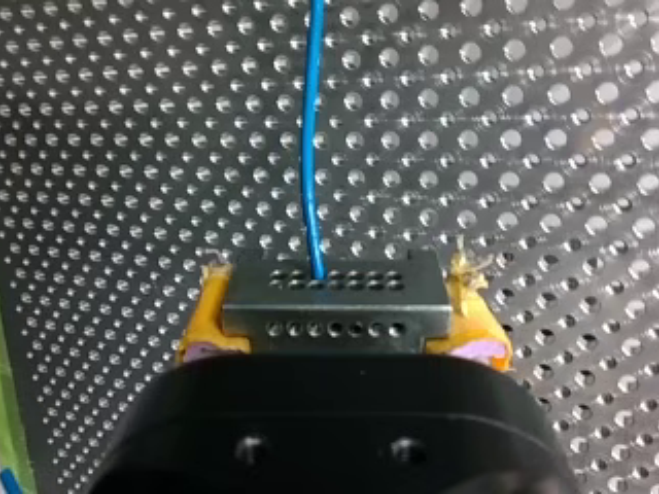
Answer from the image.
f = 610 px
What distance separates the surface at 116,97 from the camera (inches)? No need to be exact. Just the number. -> 15
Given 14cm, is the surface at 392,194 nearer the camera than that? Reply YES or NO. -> NO
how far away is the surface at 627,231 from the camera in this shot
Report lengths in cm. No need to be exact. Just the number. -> 29
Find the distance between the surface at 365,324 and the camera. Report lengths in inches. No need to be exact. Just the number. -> 5
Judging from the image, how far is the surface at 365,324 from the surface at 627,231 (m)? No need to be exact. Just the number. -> 0.22
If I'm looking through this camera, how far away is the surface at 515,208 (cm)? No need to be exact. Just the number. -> 30
